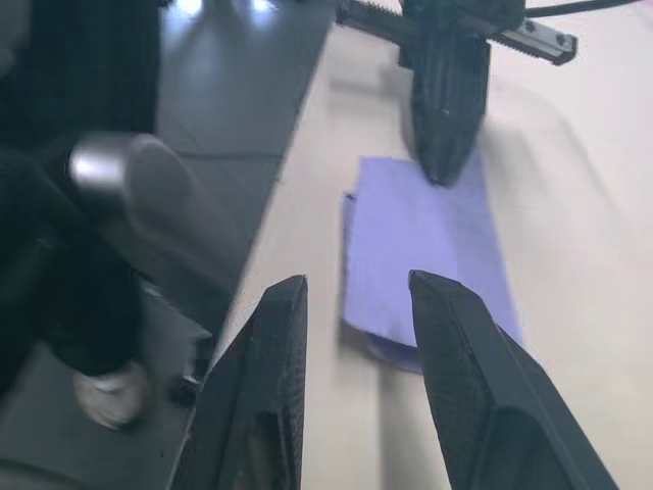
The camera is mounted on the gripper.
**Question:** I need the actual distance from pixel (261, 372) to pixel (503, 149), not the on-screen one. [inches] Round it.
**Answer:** Straight line: 8in.

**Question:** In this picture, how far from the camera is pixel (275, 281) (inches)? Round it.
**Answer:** 5in.

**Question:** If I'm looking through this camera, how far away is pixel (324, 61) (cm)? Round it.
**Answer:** Approximately 22cm.

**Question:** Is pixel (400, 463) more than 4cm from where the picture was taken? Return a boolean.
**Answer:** true

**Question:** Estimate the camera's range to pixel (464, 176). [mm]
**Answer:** The camera is 187mm from pixel (464, 176).

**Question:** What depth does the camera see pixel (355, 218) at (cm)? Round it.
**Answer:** Looks like 15cm.

